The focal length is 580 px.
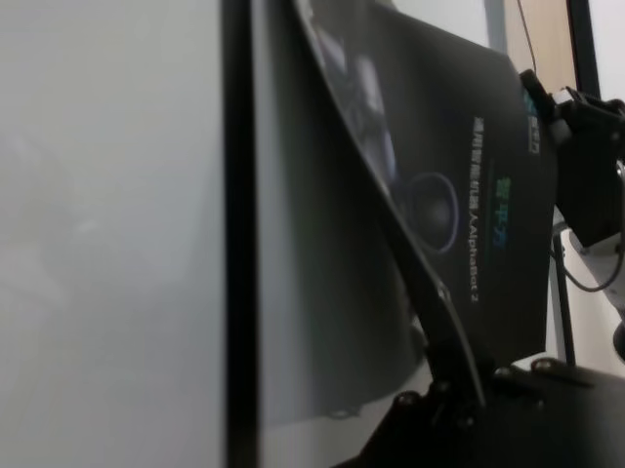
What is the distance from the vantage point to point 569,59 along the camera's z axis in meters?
1.83

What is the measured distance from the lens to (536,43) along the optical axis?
1.83 m

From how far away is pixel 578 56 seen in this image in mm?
1827

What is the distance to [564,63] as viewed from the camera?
1.83 metres

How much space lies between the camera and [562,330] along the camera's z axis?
1339 millimetres

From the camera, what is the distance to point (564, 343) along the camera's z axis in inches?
52.53

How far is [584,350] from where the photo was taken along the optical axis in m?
1.53
